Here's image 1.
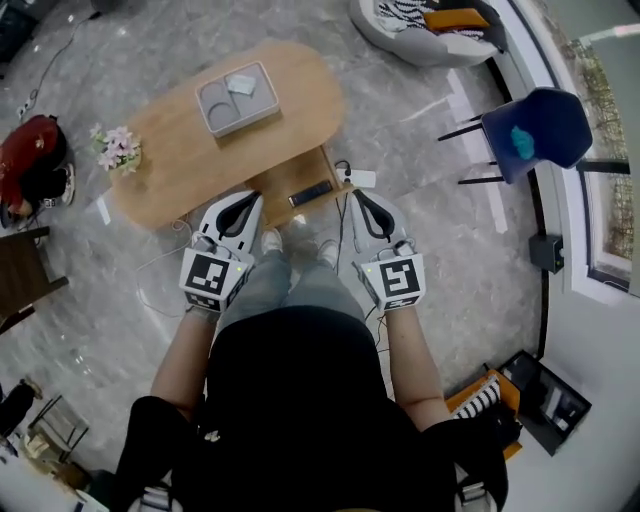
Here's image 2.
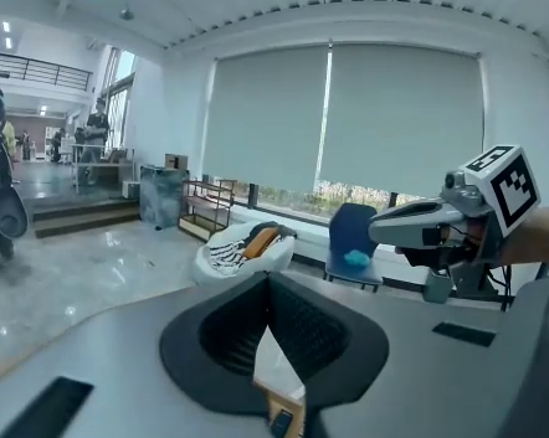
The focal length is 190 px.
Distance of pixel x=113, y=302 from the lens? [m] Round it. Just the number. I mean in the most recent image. 1.1
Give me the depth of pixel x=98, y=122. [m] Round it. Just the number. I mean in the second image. 2.3
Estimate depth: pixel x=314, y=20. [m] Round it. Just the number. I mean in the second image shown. 1.5
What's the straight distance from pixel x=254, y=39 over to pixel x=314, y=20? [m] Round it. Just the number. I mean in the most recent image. 0.9
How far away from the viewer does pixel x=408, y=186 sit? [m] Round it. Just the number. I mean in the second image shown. 1.8
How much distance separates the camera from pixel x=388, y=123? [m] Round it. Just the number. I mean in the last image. 1.7
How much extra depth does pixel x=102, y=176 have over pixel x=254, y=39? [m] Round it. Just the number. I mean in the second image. 0.9
